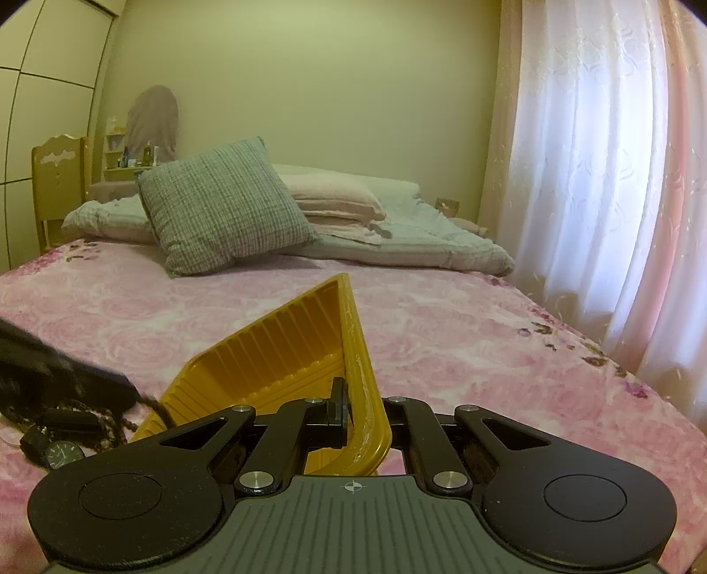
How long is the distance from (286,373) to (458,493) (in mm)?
276

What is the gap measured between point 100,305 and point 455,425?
0.634 m

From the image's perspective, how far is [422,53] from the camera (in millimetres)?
1712

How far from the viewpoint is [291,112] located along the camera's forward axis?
1.800 m

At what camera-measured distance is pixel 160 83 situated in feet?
5.093

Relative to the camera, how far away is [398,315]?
66.0 cm

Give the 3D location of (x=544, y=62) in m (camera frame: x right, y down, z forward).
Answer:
(1.083, -1.381, 1.254)

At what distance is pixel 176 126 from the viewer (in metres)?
1.691

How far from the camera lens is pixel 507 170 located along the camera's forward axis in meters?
1.749

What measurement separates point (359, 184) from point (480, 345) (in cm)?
67.8

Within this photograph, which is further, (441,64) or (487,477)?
(441,64)

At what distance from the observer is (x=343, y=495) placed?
0.173 feet

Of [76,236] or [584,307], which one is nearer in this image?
[76,236]

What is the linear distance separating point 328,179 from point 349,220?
164mm

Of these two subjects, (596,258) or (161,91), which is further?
(161,91)

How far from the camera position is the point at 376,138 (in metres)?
1.939

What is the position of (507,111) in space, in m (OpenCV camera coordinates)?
(0.976, -1.230, 1.666)

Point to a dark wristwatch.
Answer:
(62, 455)
